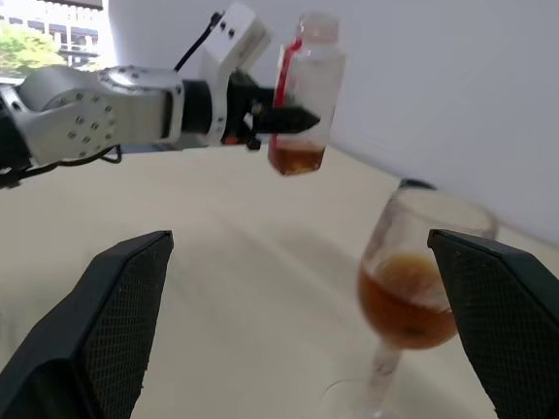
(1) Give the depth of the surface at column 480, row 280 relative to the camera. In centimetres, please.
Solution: 8.3 centimetres.
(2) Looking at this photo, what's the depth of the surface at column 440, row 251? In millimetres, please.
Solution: 101 millimetres.
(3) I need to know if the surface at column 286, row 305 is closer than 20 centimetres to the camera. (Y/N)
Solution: N.
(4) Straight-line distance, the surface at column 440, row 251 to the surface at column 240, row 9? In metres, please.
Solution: 0.261 metres.
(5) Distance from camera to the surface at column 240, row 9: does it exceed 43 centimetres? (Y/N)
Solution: N.
